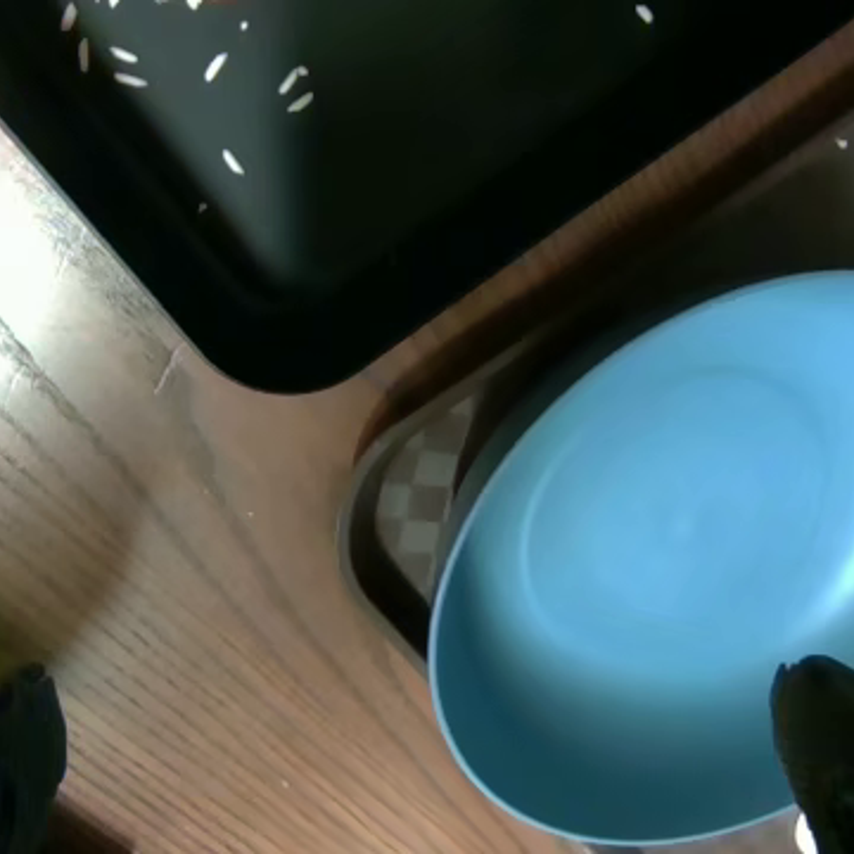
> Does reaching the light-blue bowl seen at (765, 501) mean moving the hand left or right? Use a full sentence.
For alignment with the light-blue bowl seen at (765, 501), the direction of travel is right.
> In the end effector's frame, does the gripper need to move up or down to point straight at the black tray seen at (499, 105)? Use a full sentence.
In the gripper frame, the vertical direction toward the black tray seen at (499, 105) is up.
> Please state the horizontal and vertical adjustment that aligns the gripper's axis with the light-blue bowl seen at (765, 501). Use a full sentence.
To line the gripper up with the light-blue bowl seen at (765, 501) in its own frame, it should move 12.4cm to the right and 7.0cm down.
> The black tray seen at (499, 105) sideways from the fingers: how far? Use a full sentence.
The lateral shift required before the jaws line up with the black tray seen at (499, 105) is 2.2cm to the right.
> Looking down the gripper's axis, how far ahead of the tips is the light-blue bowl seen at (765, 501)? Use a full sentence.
The forward offset of the light-blue bowl seen at (765, 501) from the gripper's fingertips along the tool axis is 16.2cm.
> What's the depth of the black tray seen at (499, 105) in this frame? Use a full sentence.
In camera coordinates, the black tray seen at (499, 105) has a depth of 20.0cm.
